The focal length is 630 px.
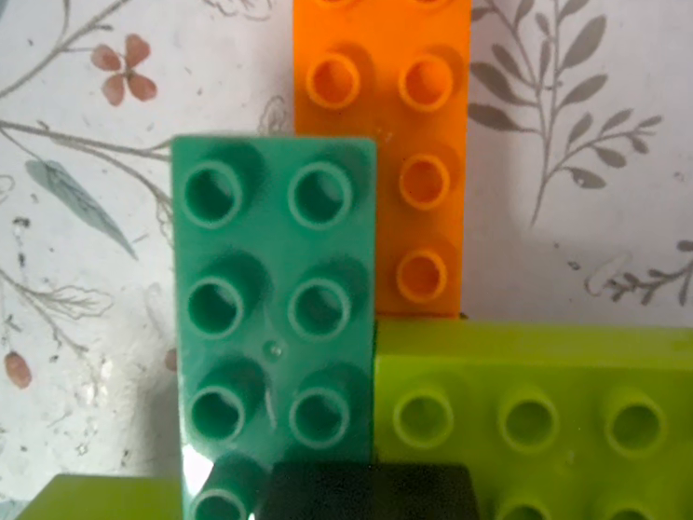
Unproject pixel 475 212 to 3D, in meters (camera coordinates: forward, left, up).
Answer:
(0.133, -0.028, 0.010)

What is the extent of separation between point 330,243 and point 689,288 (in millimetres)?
86

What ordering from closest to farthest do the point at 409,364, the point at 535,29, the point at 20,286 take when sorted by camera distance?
the point at 409,364 < the point at 535,29 < the point at 20,286

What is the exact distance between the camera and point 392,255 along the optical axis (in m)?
0.109

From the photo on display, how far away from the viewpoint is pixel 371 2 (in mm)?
102

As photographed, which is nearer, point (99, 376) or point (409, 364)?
point (409, 364)

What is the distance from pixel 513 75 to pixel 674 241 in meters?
0.048

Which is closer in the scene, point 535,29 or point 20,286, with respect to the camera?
point 535,29

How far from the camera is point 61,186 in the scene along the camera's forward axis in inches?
5.51

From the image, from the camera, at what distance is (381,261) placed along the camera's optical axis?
0.109 meters

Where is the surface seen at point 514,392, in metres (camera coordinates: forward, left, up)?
(0.094, -0.025, -0.018)

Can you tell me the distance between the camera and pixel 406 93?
0.102m

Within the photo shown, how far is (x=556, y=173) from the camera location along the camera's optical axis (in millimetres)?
130

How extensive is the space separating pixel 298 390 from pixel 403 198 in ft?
0.114

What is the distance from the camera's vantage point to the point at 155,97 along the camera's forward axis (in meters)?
0.134

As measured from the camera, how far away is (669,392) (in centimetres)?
9.5

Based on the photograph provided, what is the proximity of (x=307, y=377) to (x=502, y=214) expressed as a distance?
59 mm

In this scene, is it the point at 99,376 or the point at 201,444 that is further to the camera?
the point at 99,376

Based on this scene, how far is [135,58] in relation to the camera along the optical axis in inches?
5.24

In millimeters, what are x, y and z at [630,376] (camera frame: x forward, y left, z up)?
(95, -43, -16)

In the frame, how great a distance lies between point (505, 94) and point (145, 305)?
90 millimetres

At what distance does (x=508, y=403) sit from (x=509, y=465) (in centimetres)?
1.1

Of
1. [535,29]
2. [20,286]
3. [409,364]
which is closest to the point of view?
[409,364]
